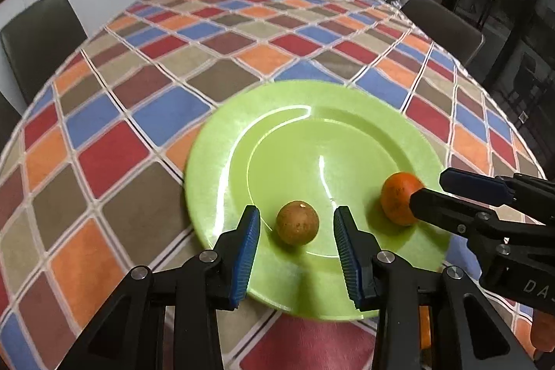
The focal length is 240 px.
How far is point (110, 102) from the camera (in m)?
0.213
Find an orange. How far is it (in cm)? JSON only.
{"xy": [401, 185], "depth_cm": 15.7}
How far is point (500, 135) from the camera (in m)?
0.313
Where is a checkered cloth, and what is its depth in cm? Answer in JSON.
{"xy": [171, 74], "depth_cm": 25.7}
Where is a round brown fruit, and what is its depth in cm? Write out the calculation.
Position in the image: (298, 220)
Endpoints: (297, 200), (297, 245)
Span in pixels = 245 - 200 = 45 px
Physical span ≈ 2.8 cm
Depth = focal length · physical span / span in pixels = 240 · 2.8 / 45 = 14.9 cm
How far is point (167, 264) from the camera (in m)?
0.129
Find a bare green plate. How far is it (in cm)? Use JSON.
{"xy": [322, 144], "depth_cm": 21.2}
